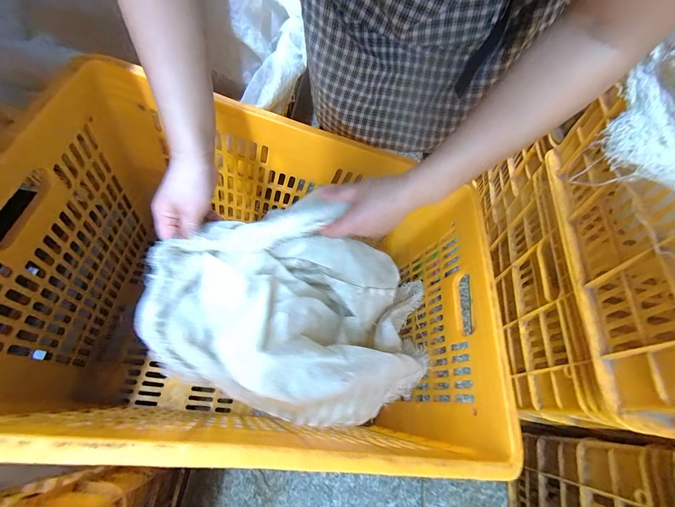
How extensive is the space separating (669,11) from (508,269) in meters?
0.506

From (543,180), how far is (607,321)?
0.938 ft

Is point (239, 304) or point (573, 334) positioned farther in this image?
point (573, 334)

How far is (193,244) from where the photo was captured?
34.7 centimetres

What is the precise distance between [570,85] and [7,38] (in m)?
1.017

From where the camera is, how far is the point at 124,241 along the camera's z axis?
2.005 ft

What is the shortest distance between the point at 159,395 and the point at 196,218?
0.452 metres

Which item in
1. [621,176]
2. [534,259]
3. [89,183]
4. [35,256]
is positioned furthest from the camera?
[534,259]

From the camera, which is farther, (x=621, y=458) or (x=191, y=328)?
(x=621, y=458)

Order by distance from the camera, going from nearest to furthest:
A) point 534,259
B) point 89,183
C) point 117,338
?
point 89,183 → point 534,259 → point 117,338

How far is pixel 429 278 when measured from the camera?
0.622 m

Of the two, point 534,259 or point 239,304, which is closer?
point 239,304

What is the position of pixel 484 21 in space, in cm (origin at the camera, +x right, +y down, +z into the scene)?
(20.0, -31.7, 39.2)

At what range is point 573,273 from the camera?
0.438m

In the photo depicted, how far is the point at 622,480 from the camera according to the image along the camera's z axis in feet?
1.270

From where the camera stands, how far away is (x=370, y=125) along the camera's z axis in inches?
20.99

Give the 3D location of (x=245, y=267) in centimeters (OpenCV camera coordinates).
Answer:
(-11.4, 1.8, 35.7)

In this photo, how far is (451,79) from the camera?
1.533 feet

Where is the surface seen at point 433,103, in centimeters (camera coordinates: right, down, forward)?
(16.5, -25.8, 49.5)

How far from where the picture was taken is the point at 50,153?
0.366 m

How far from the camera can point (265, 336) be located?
0.310 meters

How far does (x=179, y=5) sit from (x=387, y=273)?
0.400 m
